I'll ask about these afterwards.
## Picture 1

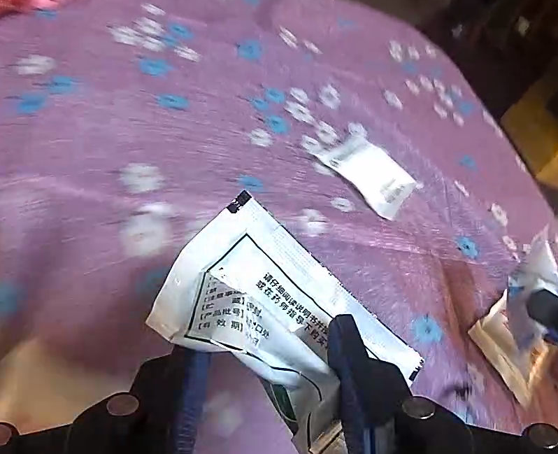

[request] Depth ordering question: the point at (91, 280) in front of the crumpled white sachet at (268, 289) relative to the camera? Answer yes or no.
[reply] No.
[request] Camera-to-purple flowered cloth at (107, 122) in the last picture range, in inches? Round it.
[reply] Approximately 11 inches.
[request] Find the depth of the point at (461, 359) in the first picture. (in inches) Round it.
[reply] Approximately 11 inches.
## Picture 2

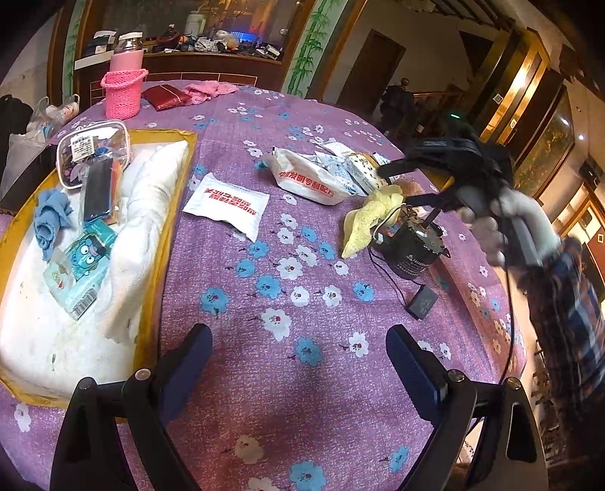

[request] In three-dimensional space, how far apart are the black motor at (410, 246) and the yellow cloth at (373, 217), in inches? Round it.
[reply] Approximately 2 inches.
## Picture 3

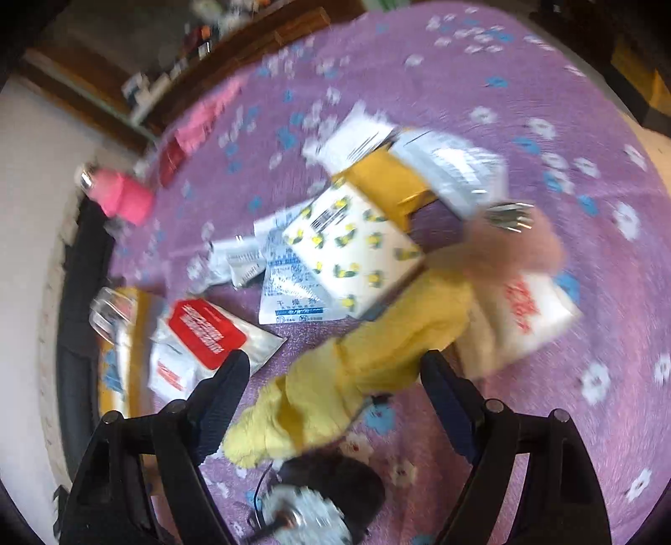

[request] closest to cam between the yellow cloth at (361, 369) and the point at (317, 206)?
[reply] The yellow cloth at (361, 369).
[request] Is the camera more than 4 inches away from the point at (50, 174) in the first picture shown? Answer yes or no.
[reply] Yes.
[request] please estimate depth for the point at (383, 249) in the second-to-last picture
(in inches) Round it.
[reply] Approximately 10 inches.
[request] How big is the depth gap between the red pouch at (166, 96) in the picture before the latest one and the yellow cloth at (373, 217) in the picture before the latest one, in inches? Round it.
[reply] Approximately 4 inches.
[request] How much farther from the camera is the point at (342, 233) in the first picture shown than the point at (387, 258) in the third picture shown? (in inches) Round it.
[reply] 6 inches.
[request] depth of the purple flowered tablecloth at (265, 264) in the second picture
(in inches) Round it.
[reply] Approximately 8 inches.
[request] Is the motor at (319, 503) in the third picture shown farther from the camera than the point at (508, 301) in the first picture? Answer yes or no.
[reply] No.
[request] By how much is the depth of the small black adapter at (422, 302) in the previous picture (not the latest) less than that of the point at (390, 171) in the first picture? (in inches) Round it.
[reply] 6 inches.
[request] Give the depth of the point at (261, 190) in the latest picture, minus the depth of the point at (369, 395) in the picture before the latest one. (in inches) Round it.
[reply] 4 inches.
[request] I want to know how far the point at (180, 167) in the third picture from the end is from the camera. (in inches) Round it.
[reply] Approximately 11 inches.
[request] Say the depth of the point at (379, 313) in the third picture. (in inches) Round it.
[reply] Approximately 6 inches.
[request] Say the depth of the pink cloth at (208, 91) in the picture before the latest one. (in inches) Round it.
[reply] Approximately 16 inches.
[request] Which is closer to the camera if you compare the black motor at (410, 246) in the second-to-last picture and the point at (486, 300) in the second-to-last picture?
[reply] The black motor at (410, 246) in the second-to-last picture.
